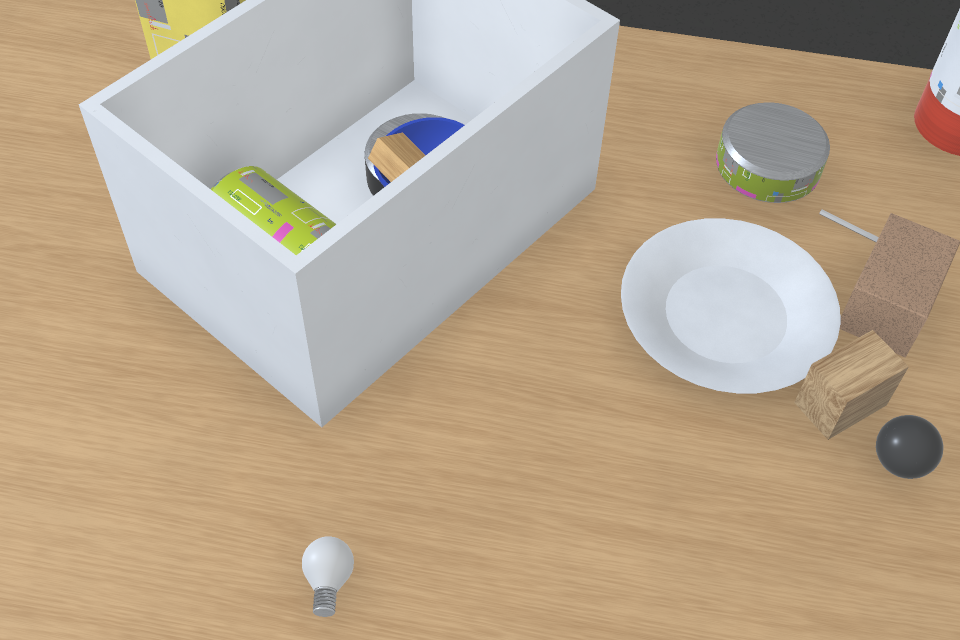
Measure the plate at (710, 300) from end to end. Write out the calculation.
Real size ≈ 15.8 cm
Endpoints: (623, 277), (837, 334)
Size in pixels = √((837 − 623)² + (334 − 277)²) = 221 px
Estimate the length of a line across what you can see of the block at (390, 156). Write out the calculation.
Real size ≈ 3.2 cm
Endpoints: (378, 168), (409, 139)
Size in pixels = √((409 − 378)² + (168 − 139)²) = 42 px
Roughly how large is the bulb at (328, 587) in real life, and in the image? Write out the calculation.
Real size ≈ 4.7 cm
Endpoints: (328, 537), (328, 616)
Size in pixels = 616 − 537 = 79 px
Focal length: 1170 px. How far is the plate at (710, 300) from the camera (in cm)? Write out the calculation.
Depth = focal length × real size ÷ size in pixels = 1170 × 15.8 ÷ 221 = 83.6 cm
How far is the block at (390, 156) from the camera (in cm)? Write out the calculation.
Depth = focal length × real size ÷ size in pixels = 1170 × 3.2 ÷ 42 = 89.1 cm
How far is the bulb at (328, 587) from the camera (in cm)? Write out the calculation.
Depth = focal length × real size ÷ size in pixels = 1170 × 4.7 ÷ 79 = 69.6 cm
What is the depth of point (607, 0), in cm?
233.4
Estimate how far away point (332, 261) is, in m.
0.686
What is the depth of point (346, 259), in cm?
69.7
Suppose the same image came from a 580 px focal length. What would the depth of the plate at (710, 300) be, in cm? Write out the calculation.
Depth = focal length × real size ÷ size in pixels = 580 × 15.8 ÷ 221 = 41.5 cm
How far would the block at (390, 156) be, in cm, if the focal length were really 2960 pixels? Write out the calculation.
Depth = focal length × real size ÷ size in pixels = 2960 × 3.2 ÷ 42 = 225.5 cm
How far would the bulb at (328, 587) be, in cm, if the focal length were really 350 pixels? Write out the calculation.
Depth = focal length × real size ÷ size in pixels = 350 × 4.7 ÷ 79 = 20.8 cm
